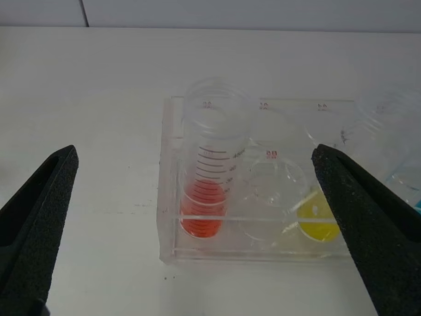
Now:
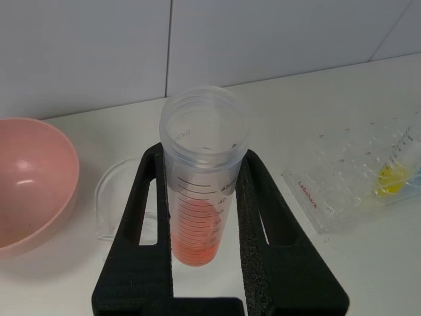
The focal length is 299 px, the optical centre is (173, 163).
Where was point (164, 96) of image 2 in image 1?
[85, 25]
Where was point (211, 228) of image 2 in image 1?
moved
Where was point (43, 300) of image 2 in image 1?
out of view
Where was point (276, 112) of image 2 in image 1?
[224, 74]
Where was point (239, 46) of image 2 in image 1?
out of view
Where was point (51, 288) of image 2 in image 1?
out of view
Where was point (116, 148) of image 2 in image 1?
out of view
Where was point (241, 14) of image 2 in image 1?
out of view
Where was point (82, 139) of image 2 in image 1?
out of view
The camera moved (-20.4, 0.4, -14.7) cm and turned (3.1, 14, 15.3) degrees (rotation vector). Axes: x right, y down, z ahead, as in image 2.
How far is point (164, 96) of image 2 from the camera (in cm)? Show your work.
Same point in image 1: (85, 25)
Lens distortion: small
Corrected for the turn = (85, 25) rotated by (-3.1, -14, -15.3) degrees = (-35, 69)
Parallax in x = -35 - 164 = -199 px
Pixels from centre = -35 - 173 = -208 px
Depth = (focal length * move right - pixels from centre * move ahead) / parallax = (299 * (-20.4) - (-208) * (-14.7)) / (-199) = (-6099.6 - 3057.6) / (-199) = -9157.2 / (-199) = 46.0 cm
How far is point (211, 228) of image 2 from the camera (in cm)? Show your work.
Same point in image 1: it moved, so can't triangulate
Depth by eye ≈ 13.9 cm
